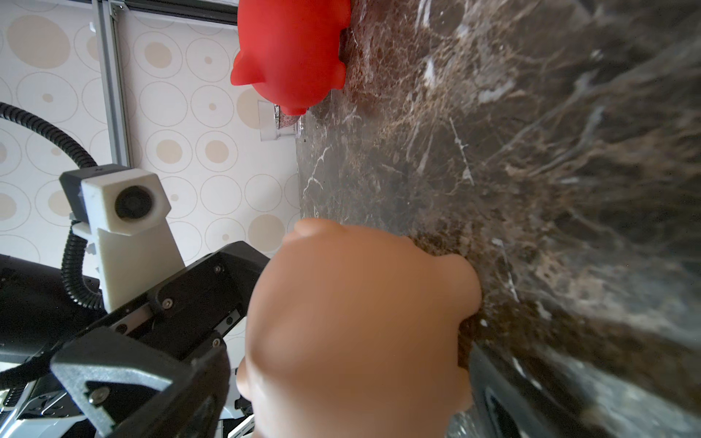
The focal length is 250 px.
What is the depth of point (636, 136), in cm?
6.2
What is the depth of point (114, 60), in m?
0.58
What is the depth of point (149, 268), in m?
0.17
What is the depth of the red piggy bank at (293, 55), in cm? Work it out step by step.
Physical size ~ 9.8 cm
Edge pixels: (239, 51), (340, 59)
Size in the image = sqrt((340 - 239)**2 + (59 - 51)**2) = 101 px
Distance = focal length * physical size / size in the image = 250 * 9.8 / 101 = 24.3 cm
